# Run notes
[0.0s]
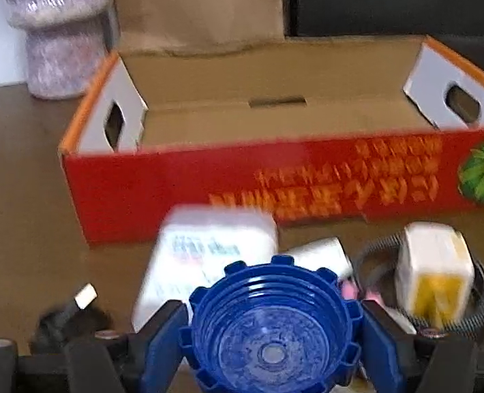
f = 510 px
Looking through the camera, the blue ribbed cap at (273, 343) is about 14.8 cm away.
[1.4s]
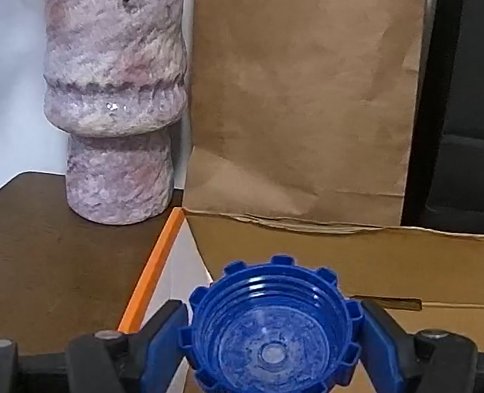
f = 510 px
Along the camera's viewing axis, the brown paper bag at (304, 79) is 43.6 cm out.
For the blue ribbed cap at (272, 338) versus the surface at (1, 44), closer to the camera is the blue ribbed cap at (272, 338).
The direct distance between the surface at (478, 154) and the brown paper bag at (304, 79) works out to 16.3 cm.
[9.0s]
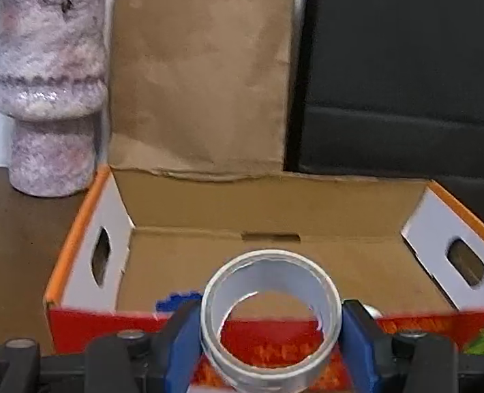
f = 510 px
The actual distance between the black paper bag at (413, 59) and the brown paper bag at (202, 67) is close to 23.5 cm.
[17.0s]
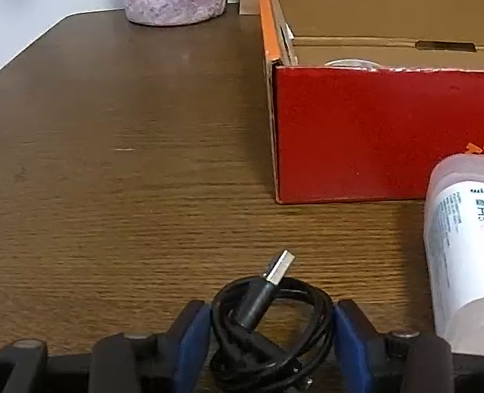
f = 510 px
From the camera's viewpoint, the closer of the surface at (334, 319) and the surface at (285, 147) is the surface at (334, 319).
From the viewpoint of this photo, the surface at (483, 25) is 41.1 cm away.
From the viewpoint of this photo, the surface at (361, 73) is 20.1 cm away.
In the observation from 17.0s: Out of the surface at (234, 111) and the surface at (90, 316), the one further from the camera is the surface at (234, 111).
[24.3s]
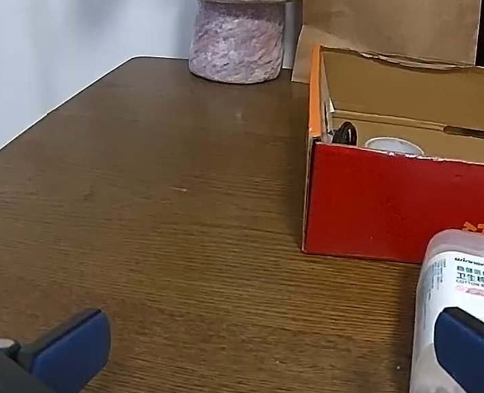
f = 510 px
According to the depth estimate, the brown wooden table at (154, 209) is 33.5 cm from the camera.
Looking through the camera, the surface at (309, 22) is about 58.0 cm away.
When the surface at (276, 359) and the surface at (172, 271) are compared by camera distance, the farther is the surface at (172, 271).
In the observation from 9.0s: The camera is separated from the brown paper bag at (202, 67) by 56.4 cm.
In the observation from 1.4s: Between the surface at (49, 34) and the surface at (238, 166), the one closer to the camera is the surface at (49, 34).
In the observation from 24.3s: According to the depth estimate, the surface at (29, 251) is 28.8 cm from the camera.
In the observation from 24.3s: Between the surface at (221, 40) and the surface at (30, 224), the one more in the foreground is the surface at (30, 224).
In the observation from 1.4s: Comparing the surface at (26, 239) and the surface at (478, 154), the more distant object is the surface at (26, 239).
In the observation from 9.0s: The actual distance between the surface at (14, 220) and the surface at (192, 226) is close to 19.5 cm.
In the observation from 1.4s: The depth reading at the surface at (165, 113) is 44.2 cm.
